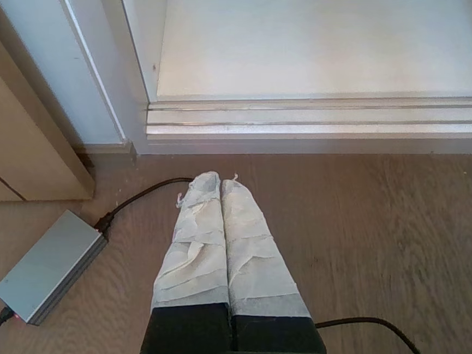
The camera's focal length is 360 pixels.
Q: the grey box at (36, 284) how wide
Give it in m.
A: 0.109 m
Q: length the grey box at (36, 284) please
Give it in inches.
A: 8.1 in
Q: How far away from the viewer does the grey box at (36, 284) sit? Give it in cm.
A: 66.5 cm
